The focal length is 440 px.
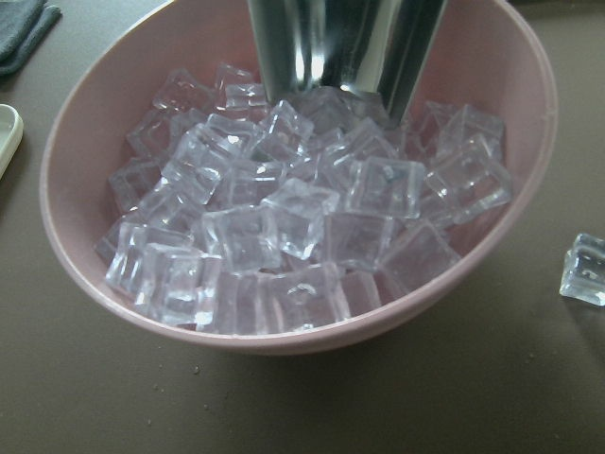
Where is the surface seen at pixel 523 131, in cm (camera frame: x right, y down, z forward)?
(8.3, -3.7, 16.5)

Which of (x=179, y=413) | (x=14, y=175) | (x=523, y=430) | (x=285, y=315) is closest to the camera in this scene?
(x=285, y=315)

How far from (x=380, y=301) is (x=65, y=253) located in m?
0.119

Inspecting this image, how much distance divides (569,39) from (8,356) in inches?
15.81

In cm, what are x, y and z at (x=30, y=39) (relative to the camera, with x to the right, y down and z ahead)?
(-25.6, -17.9, 41.1)

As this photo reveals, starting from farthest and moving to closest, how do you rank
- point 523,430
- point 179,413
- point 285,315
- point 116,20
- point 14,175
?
point 116,20, point 14,175, point 179,413, point 523,430, point 285,315

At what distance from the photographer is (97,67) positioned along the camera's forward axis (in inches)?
8.41

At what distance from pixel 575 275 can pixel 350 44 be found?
0.489 ft

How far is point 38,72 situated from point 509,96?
393 millimetres

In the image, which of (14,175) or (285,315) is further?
(14,175)

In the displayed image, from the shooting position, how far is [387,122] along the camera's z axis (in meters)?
0.211

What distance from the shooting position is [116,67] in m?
0.221

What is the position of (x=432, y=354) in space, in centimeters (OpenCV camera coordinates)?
(6.1, 5.9, 20.8)

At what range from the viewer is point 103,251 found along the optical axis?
19.0 cm

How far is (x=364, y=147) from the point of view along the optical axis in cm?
19.6

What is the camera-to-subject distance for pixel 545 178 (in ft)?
0.801

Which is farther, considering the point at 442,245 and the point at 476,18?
the point at 476,18

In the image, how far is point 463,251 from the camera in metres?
0.168

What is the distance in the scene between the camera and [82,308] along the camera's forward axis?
10.11 inches

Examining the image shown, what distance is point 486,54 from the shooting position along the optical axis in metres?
0.190

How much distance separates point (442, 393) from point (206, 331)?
112mm

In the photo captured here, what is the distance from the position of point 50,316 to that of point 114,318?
0.042 m

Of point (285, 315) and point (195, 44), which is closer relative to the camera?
point (285, 315)
